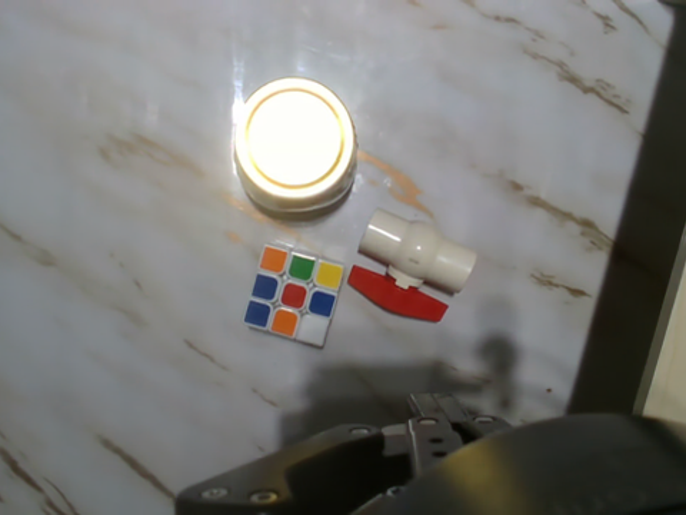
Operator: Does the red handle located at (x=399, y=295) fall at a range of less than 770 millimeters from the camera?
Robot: yes
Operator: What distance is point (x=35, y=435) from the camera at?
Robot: Its depth is about 461 millimeters.
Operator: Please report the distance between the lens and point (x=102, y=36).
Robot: Point (x=102, y=36) sits about 454 millimeters away.
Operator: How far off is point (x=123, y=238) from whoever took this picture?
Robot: Its depth is about 459 millimeters.
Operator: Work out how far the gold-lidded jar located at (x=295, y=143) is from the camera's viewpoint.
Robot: Estimated at 379 millimeters.
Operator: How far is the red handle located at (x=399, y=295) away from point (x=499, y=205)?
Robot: It comes to 99 millimeters.
